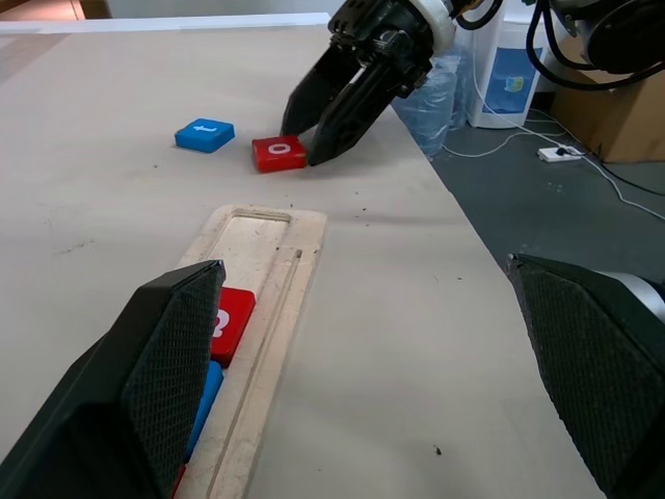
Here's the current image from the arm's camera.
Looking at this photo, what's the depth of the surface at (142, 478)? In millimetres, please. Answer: 62 millimetres
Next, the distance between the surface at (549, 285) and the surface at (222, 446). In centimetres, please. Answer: 9.4 centimetres
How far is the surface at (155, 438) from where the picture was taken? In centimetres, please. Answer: 6.3 centimetres
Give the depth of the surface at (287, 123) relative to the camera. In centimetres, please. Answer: 27.4 centimetres
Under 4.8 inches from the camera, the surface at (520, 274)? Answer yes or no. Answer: yes
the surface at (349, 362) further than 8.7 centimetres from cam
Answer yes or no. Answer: yes
